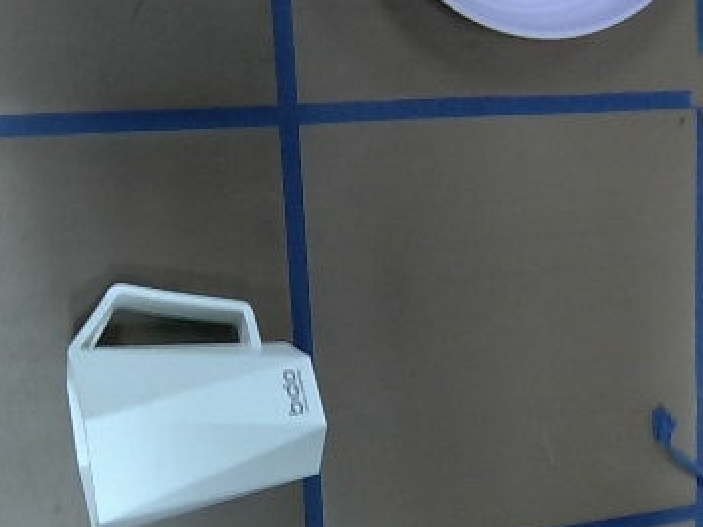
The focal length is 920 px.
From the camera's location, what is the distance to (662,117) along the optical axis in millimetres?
523

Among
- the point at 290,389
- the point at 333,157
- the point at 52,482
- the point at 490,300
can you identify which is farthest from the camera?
the point at 490,300

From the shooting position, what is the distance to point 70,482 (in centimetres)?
43.4

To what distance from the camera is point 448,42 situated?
482 mm

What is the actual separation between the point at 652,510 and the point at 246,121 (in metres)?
0.32

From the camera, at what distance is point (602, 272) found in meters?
0.52

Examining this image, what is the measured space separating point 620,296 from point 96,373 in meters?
0.30

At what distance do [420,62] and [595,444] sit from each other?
0.23 m

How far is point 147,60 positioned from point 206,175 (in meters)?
0.06

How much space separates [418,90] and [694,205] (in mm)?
178

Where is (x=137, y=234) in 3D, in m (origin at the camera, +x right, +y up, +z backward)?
(-0.103, 0.014, -0.439)

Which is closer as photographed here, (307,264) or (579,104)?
(307,264)

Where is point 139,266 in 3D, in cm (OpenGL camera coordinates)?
(-10.2, -0.1, -44.0)

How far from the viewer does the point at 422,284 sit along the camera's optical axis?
1.590 ft

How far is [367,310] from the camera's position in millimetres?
476

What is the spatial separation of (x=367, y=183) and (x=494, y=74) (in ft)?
0.29

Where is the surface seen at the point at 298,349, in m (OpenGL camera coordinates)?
(-0.027, -0.044, -0.466)

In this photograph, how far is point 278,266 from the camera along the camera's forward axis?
18.13 inches

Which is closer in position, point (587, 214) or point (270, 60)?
point (270, 60)

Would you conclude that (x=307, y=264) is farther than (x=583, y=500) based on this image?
No

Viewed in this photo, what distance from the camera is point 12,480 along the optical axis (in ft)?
1.40

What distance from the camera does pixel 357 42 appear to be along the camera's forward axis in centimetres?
46.7

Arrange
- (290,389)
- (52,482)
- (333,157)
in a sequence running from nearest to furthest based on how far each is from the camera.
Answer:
(290,389) < (52,482) < (333,157)
